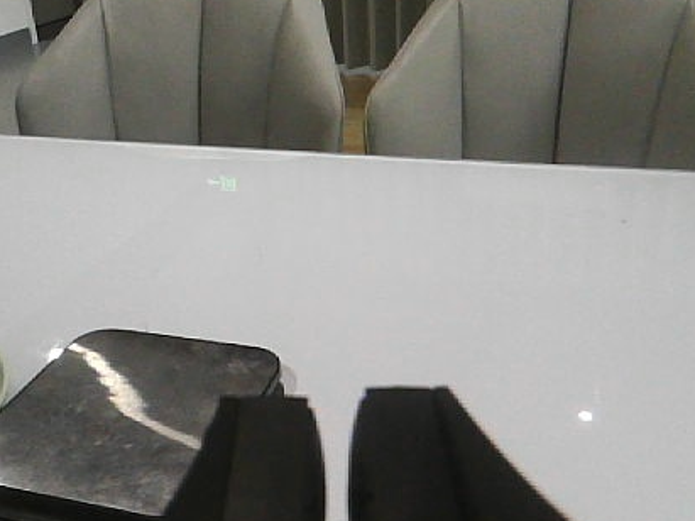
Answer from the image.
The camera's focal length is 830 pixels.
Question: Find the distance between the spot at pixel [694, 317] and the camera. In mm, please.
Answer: 596 mm

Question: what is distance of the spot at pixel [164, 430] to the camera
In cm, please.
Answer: 43.5 cm

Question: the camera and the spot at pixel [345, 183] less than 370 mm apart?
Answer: No

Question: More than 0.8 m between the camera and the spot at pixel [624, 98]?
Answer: Yes

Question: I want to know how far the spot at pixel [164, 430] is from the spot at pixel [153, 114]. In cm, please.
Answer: 90.8 cm

